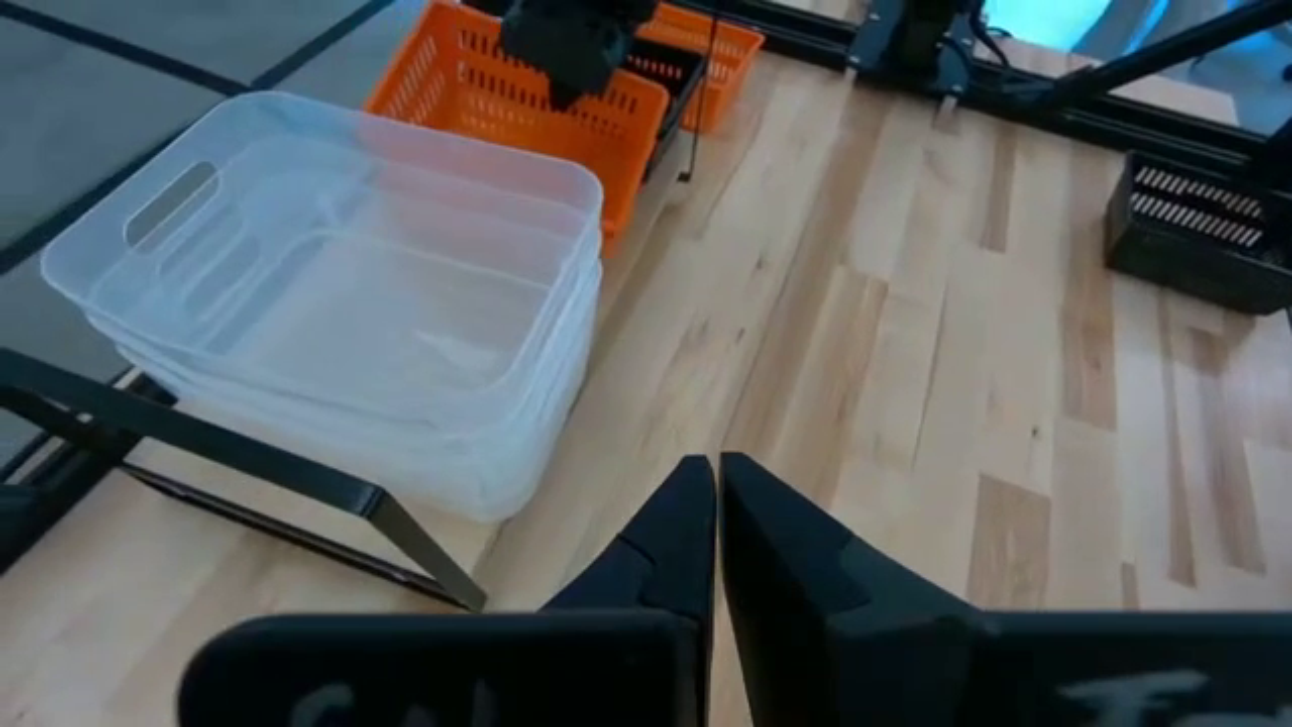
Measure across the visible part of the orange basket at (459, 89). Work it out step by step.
Real size ≈ 17.4 cm
Edges: (410, 35), (642, 175)
Size in the image = √((642 - 410)² + (175 - 35)²) = 271 px
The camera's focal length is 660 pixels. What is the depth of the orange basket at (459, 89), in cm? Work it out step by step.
Depth = focal length × real size / size in the image = 660 × 17.4 / 271 = 42.4 cm
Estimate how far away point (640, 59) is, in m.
0.523
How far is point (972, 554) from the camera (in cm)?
39.7
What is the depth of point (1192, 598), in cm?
39.2
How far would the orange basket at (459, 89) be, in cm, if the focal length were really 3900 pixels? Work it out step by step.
Depth = focal length × real size / size in the image = 3900 × 17.4 / 271 = 250.4 cm
